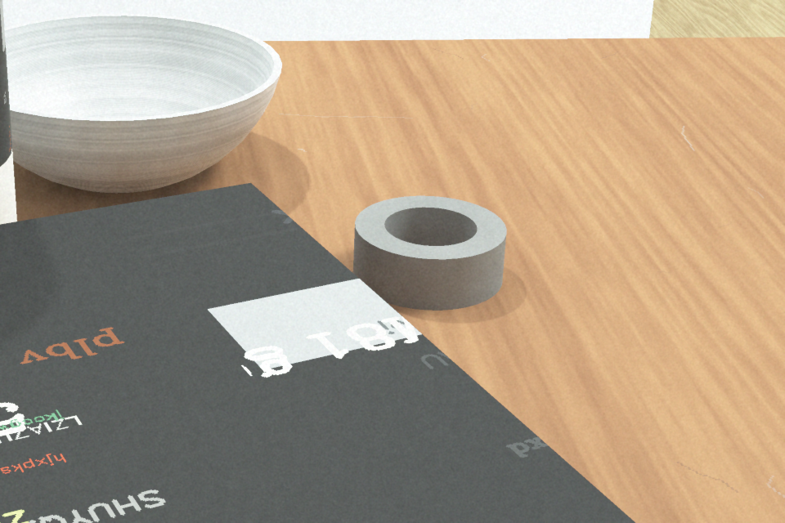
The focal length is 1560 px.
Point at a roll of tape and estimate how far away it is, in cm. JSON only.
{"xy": [429, 266], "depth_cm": 51.4}
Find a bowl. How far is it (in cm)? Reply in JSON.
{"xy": [132, 86], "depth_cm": 65.7}
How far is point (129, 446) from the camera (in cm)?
37.9
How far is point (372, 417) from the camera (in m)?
0.40
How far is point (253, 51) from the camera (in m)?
0.63
